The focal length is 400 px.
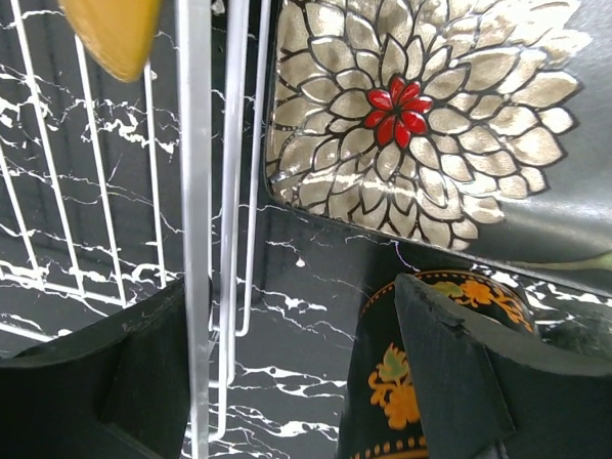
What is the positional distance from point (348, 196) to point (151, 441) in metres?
0.125

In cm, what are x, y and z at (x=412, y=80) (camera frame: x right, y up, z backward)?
(4.5, 6.2, -16.5)

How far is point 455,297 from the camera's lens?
7.51 inches

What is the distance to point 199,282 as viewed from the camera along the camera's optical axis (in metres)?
0.127

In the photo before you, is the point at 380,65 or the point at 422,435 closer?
the point at 422,435

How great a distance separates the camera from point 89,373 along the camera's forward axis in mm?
65

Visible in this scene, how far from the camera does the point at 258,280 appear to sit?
24.7cm

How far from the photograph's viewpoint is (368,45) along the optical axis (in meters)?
0.161

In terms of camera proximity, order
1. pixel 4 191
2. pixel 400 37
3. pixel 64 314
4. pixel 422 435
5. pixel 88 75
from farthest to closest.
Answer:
pixel 64 314 → pixel 4 191 → pixel 88 75 → pixel 400 37 → pixel 422 435

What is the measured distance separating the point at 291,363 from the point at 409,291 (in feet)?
0.552

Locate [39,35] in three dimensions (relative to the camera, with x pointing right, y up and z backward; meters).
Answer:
(-0.136, 0.099, -0.202)

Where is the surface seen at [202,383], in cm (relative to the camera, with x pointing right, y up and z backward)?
(-3.5, -5.2, -13.5)

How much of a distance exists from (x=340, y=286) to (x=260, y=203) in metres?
0.068

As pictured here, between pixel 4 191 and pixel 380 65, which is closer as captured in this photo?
pixel 380 65

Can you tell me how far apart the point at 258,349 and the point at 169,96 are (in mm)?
172

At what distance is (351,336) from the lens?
0.253 m

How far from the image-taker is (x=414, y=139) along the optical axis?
17.6 centimetres

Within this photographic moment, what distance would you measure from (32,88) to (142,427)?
21.2cm

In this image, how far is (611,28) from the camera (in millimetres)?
144

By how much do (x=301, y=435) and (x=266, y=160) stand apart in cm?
23.8

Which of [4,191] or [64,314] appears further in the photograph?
[64,314]

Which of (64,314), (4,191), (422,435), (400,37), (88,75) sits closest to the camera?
(422,435)

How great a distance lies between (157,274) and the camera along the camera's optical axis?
0.866ft
